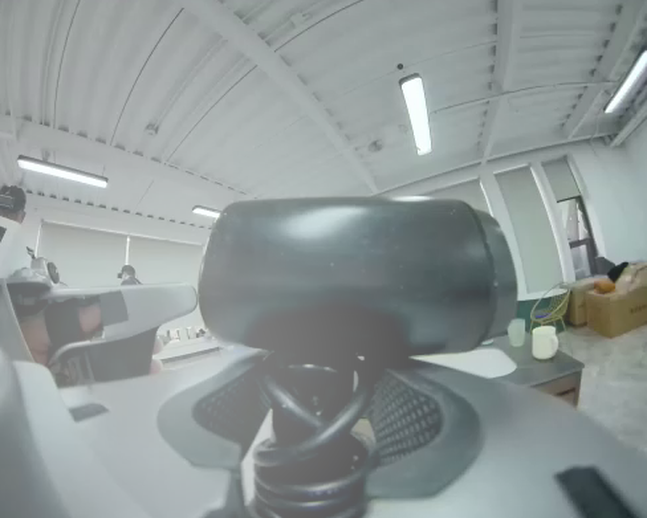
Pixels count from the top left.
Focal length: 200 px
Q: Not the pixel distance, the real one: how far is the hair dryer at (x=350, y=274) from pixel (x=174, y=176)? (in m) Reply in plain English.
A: Roughly 2.95 m.
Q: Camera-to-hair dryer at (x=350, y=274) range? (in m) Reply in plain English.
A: Around 0.07 m.
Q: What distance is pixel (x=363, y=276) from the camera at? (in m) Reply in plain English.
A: 0.07 m, roughly.
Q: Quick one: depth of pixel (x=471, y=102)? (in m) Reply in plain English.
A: Pixel (x=471, y=102) sits about 1.38 m away.
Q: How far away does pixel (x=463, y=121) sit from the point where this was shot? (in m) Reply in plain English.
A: Pixel (x=463, y=121) sits about 1.90 m away.
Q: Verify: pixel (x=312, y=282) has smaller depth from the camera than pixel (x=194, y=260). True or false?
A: True.
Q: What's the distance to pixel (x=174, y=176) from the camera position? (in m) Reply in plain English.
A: That's 2.07 m.
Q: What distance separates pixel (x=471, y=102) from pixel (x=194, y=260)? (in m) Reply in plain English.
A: I get 5.40 m.
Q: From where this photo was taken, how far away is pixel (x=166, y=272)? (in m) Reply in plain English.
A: Roughly 3.53 m from the viewpoint.
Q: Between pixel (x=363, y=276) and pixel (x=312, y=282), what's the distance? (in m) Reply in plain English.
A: About 0.02 m apart.
